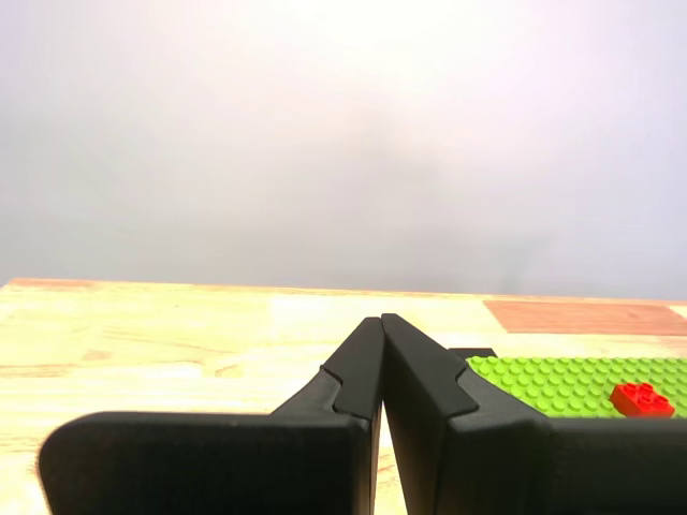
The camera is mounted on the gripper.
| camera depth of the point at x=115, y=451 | 35 millimeters |
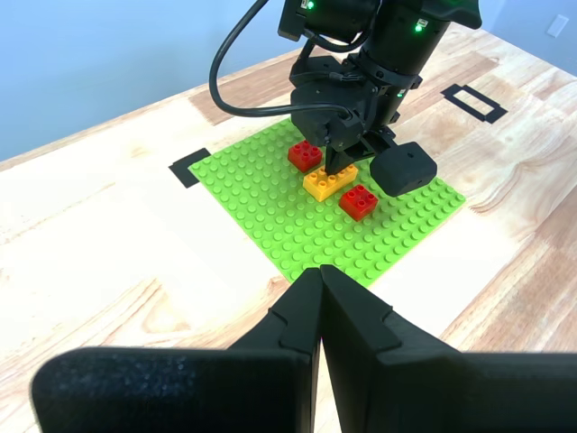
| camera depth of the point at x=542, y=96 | 622 millimeters |
